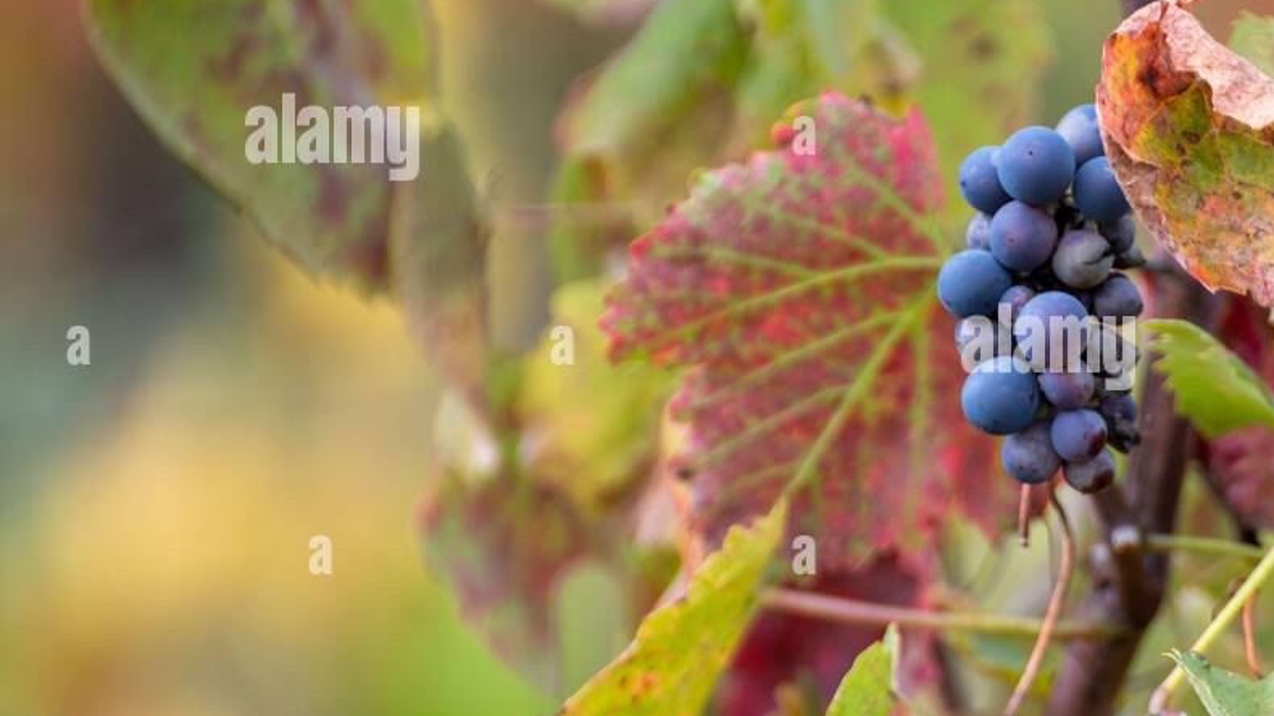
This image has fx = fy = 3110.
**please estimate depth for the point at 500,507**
90.2 centimetres

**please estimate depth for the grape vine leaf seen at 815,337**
72.8 centimetres

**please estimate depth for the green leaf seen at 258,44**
79.7 centimetres

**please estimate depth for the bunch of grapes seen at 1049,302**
63.5 centimetres

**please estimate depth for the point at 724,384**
72.5 centimetres

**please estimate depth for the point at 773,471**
73.4 centimetres

